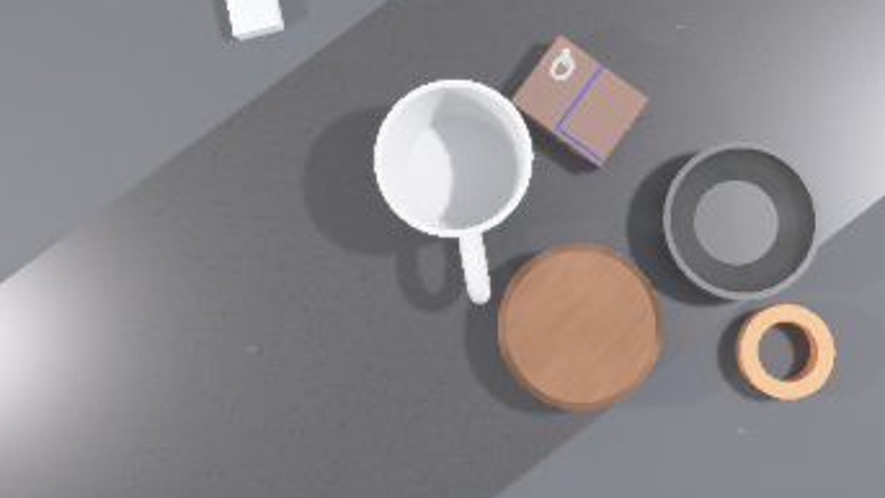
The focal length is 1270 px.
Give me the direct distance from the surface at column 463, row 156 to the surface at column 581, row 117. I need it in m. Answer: 0.069 metres
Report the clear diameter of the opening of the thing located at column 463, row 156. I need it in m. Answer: 0.072 metres
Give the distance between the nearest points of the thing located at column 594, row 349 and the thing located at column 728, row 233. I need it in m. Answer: 0.017 metres
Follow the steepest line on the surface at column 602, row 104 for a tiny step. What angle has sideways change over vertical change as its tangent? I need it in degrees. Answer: 90 deg
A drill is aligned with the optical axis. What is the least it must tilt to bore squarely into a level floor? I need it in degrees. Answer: 5 deg
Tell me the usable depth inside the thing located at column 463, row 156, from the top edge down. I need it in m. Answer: 0.064 metres
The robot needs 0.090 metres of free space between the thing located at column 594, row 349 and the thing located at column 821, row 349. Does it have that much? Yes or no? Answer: No
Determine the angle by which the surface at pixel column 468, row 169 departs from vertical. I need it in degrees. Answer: 90 deg
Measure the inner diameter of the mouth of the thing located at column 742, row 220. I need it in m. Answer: 0.076 metres
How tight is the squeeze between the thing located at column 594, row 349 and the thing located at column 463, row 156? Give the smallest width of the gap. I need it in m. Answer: 0.007 metres
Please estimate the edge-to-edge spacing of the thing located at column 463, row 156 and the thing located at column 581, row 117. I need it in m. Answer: 0.008 metres
